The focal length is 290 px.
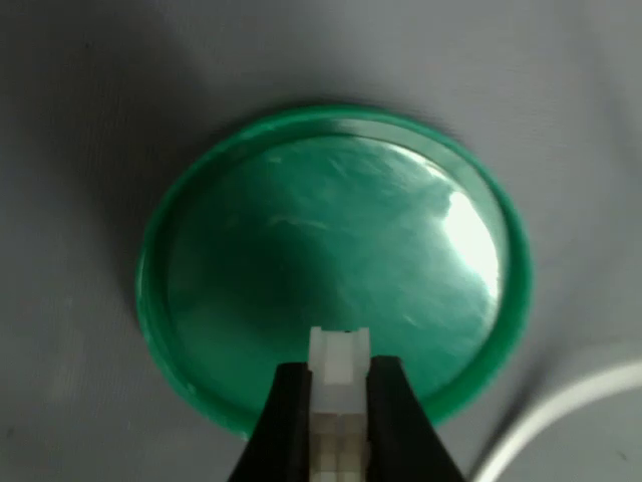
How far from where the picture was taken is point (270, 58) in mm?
108

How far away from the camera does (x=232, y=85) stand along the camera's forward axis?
10.8 centimetres

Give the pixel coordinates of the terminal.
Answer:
(335, 367)

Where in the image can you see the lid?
(331, 261)

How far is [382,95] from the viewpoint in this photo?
0.367ft

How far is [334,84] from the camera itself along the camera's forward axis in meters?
0.11

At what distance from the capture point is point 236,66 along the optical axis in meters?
0.11

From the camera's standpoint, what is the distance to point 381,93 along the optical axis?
11.2 cm
